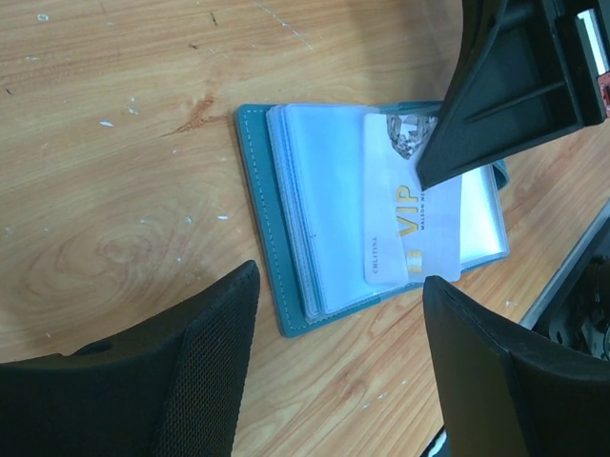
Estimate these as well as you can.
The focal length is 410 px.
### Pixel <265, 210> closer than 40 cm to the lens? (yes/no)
yes

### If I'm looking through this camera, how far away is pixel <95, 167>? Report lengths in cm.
15.4 cm

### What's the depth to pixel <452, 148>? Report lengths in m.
0.202 m

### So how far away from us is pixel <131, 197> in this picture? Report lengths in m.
0.159 m

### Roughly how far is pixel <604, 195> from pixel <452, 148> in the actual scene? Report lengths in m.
0.302 m

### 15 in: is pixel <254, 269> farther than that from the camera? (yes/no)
no

